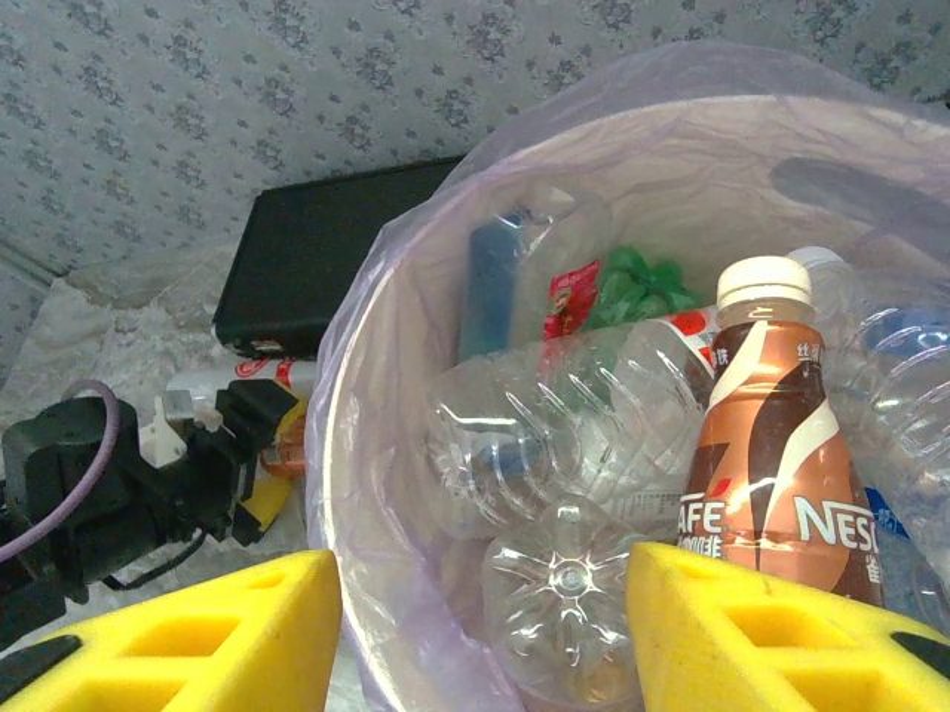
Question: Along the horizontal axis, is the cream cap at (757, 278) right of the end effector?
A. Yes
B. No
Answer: A.

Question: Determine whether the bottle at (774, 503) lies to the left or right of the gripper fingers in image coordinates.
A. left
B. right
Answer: B.

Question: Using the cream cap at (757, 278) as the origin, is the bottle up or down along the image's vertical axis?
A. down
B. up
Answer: A.

